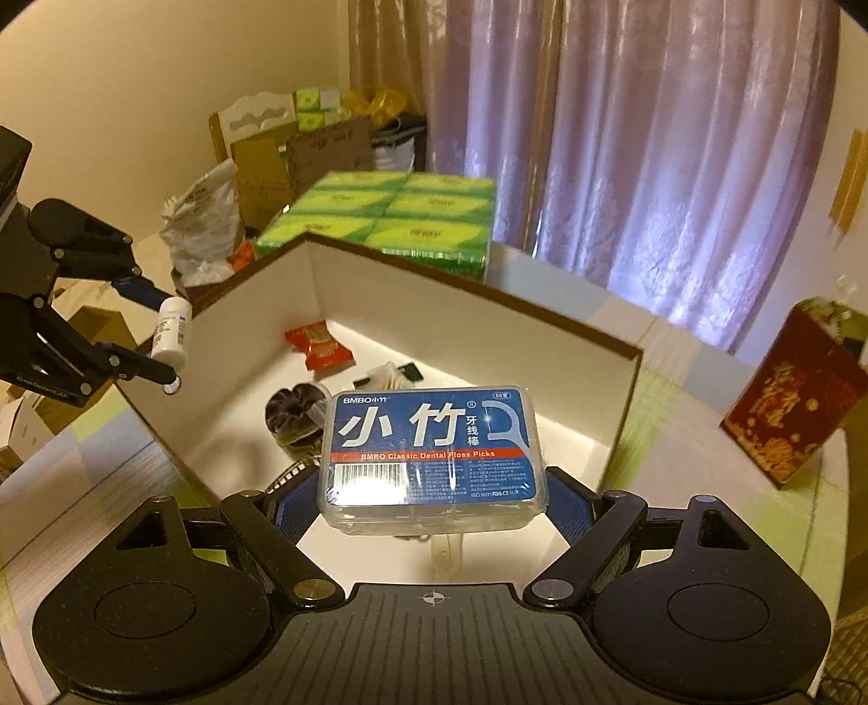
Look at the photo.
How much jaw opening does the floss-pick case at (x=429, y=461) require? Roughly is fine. Roughly 5 cm
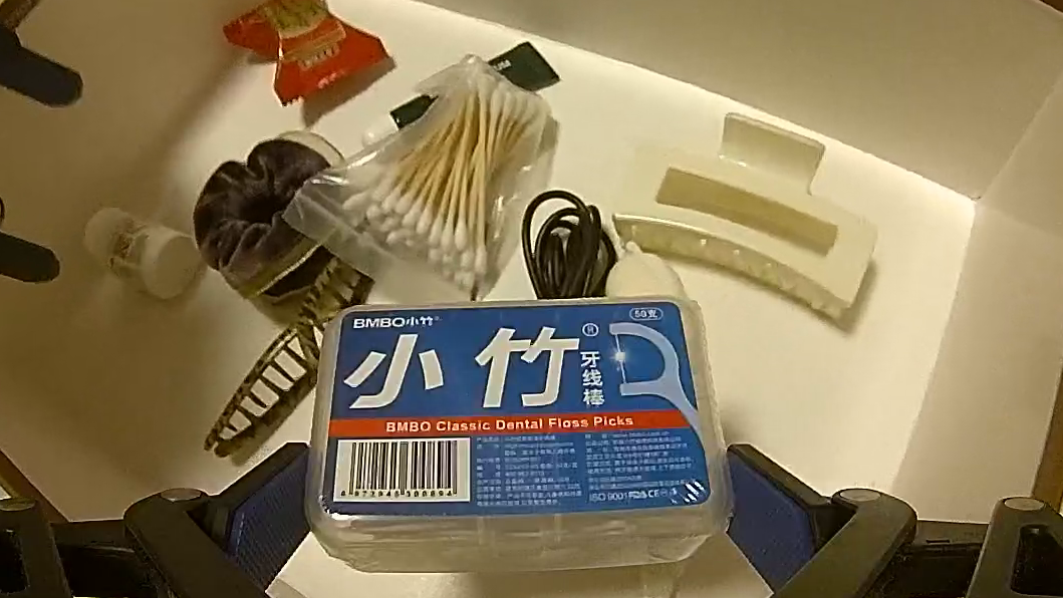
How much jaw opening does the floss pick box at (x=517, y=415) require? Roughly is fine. Roughly 5 cm
